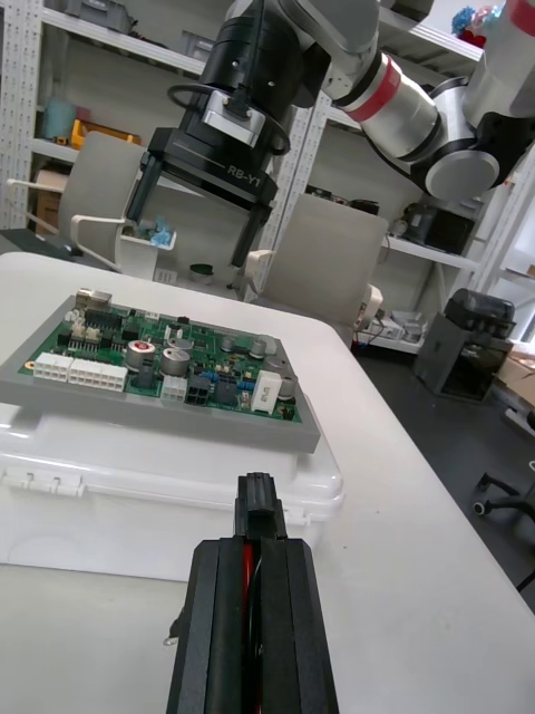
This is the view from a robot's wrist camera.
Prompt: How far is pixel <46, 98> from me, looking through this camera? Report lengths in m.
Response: Estimated at 2.335 m.

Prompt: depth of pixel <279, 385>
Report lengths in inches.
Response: Around 11.0 in.

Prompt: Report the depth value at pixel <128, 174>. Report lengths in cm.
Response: Around 173.2 cm.

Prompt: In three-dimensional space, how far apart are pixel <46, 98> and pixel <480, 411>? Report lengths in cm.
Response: I get 312.6 cm.

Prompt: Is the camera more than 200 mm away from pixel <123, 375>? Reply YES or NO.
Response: YES

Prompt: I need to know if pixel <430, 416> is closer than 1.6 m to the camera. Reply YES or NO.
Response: NO

